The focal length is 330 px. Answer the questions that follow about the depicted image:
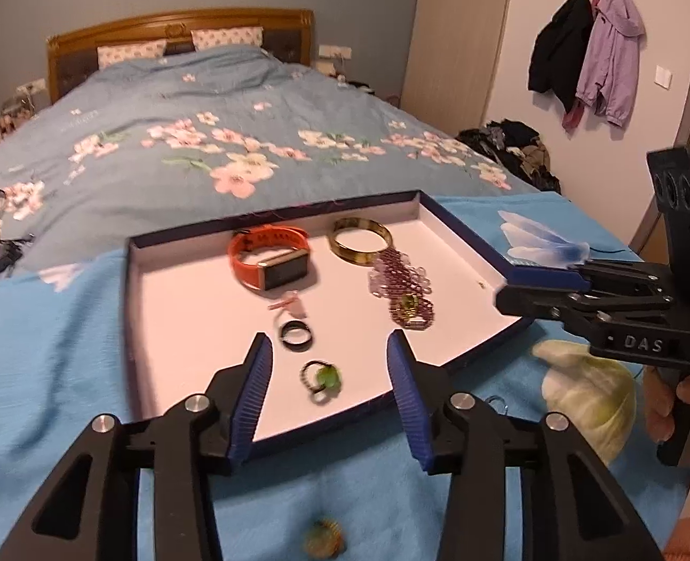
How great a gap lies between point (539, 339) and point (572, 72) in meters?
1.544

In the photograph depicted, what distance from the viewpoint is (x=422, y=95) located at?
2194 mm

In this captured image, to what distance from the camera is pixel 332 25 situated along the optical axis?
5.899 ft

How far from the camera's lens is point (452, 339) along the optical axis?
0.772 ft

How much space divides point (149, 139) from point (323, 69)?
1938mm

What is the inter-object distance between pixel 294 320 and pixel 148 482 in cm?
14.4

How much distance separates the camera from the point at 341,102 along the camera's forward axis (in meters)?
1.102

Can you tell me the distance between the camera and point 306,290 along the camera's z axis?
0.828 feet

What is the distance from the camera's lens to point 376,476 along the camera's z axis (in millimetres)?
156

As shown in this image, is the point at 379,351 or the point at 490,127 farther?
the point at 490,127

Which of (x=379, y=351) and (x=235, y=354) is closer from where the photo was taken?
(x=235, y=354)

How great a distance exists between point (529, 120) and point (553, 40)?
1.695 ft

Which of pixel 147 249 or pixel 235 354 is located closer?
pixel 235 354

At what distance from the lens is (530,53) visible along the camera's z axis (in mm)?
1286

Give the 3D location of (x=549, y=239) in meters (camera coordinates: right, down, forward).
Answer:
(0.276, -0.050, 0.377)

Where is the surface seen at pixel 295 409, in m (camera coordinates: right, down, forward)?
(-0.028, 0.075, 0.180)

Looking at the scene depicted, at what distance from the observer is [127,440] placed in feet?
0.208
